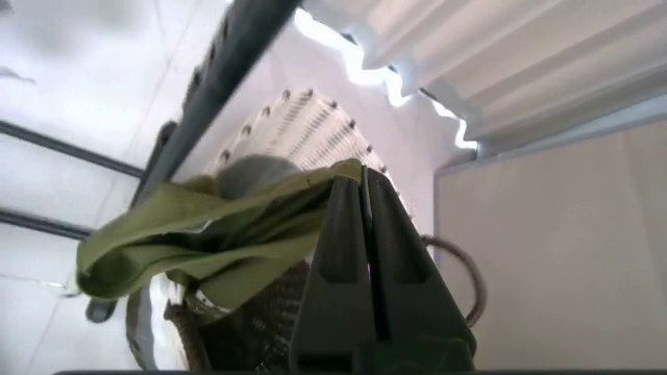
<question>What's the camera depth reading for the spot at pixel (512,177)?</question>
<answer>The depth is 107.0 cm.</answer>
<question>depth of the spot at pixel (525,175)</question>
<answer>That's 104.1 cm.</answer>
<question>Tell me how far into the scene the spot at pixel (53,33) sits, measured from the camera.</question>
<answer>66.4 cm from the camera.</answer>
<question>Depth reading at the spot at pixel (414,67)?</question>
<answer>It's roughly 113.0 cm from the lens.</answer>
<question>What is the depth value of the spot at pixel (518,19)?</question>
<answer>88.3 cm or so.</answer>
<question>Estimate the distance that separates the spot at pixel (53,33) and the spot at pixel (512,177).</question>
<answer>I'd say 123.7 cm.</answer>
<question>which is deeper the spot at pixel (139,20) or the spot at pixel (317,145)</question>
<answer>It would be the spot at pixel (139,20).</answer>
